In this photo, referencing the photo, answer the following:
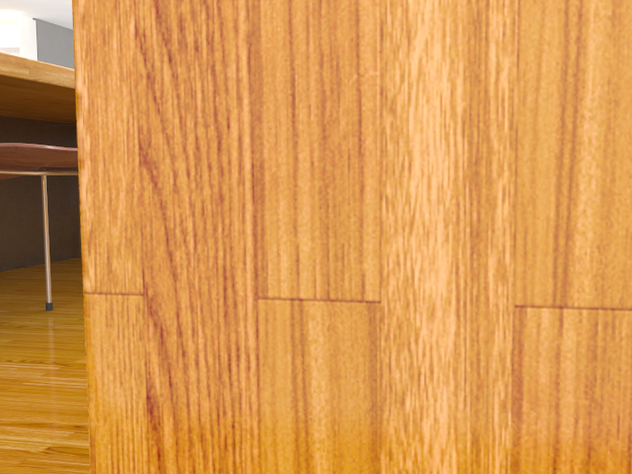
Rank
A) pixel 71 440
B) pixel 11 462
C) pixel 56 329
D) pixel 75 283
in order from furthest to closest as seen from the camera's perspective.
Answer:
pixel 75 283 → pixel 56 329 → pixel 71 440 → pixel 11 462

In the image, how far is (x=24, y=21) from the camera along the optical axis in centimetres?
1029

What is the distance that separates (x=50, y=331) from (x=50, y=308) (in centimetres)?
30

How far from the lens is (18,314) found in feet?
6.68

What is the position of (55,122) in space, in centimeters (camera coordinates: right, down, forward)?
(-104, -45, 332)

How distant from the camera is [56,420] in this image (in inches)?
45.0

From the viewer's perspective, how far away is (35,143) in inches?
126

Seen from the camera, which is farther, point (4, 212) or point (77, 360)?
point (4, 212)

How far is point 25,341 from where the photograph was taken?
1.70 meters

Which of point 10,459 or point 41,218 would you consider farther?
point 41,218

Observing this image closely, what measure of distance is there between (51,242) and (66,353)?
5.97ft

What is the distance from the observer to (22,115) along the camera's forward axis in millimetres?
2958

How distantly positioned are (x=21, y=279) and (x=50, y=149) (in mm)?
1244

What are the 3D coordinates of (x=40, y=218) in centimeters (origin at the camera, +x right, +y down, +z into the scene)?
(-107, -7, 322)

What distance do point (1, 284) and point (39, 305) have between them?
53 centimetres

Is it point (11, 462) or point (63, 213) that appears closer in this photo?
point (11, 462)

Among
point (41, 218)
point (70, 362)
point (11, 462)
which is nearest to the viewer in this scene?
point (11, 462)

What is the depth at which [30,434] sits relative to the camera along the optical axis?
1079 millimetres

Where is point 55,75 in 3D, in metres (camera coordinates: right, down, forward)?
(-0.63, -0.39, 2.01)

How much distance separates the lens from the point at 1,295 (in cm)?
238

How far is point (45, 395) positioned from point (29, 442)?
24 cm

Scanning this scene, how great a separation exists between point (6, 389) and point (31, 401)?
10 centimetres

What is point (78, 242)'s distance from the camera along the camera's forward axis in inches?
138
